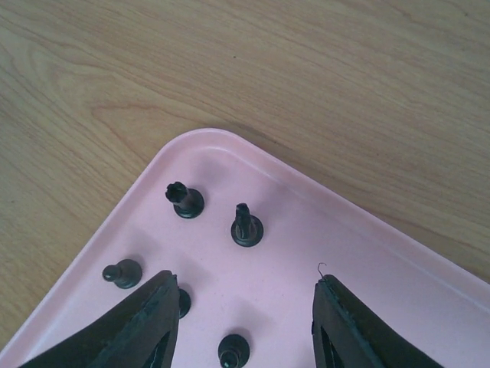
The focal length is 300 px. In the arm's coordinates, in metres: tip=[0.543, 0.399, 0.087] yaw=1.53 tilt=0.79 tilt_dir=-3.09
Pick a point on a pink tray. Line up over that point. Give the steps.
Pink tray: pixel (250, 291)
Going straight down, the gripper lands at: (261, 289)
Gap right in the picture ≈ -0.005 m
Gap up in the picture ≈ -0.001 m
Picture right, in the arm's axes = (cos(yaw), sin(yaw)) = (cos(1.53), sin(1.53)) = (0.041, 0.999)
Picture up, in the arm's axes = (-sin(yaw), cos(yaw)) = (-0.999, 0.041)
Move = gap right × picture right + gap up × picture up = -0.005 × (0.041, 0.999) + (-0.001) × (-0.999, 0.041) = (0.001, -0.005) m
Goal = tip + move = (0.543, 0.399) + (0.001, -0.005) = (0.544, 0.394) m
Length of the move = √(0.001² + (-0.005)²) = 0.005 m
Lined up before the move (within 0.02 m)? 0.005 < 0.02, so yes
